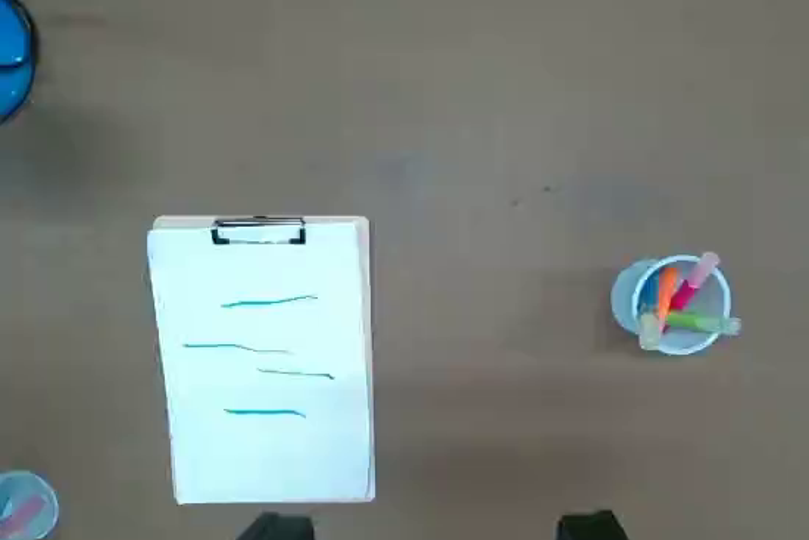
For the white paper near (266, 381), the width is 22 centimeters.
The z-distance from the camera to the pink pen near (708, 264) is 51 centimeters.
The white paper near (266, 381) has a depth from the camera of 61 centimeters.
